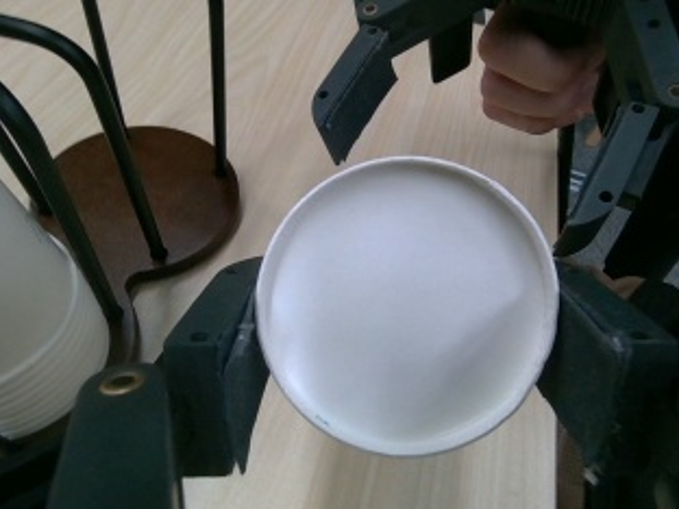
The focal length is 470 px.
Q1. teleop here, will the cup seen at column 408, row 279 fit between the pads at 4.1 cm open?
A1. No.

